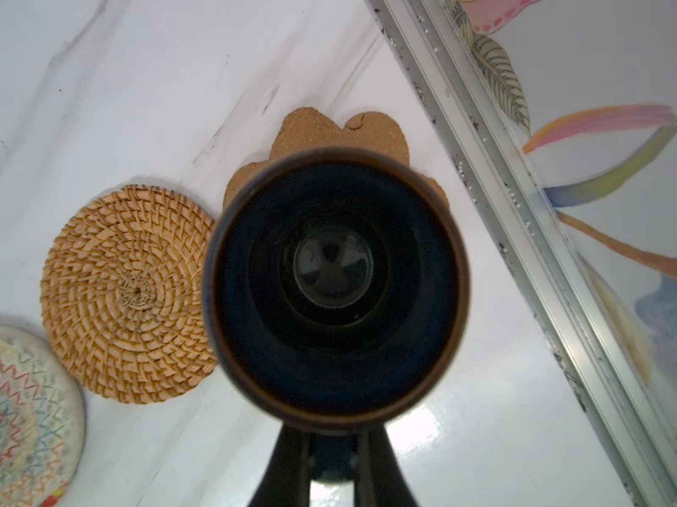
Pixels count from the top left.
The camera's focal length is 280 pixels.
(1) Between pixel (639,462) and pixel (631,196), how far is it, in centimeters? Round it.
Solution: 18
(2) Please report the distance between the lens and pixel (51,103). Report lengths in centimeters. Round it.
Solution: 15
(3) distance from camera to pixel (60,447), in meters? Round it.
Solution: 0.15
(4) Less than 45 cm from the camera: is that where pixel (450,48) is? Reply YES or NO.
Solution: YES
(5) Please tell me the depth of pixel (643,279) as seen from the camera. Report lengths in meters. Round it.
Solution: 0.17
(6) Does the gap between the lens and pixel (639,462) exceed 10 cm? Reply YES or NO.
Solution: YES
